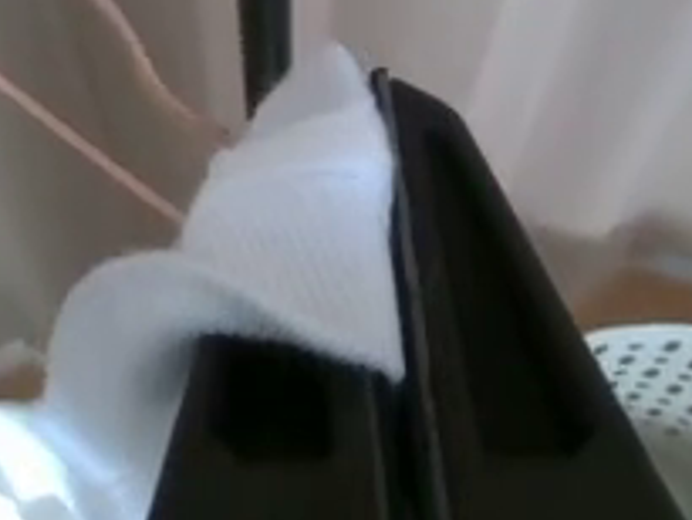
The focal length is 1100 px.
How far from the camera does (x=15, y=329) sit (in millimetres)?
1360

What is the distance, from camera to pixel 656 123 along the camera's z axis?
1.051 metres

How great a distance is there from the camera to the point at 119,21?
0.821m

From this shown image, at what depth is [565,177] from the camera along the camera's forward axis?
117.4cm

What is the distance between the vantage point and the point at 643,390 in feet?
3.975

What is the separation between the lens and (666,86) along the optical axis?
99.2 centimetres
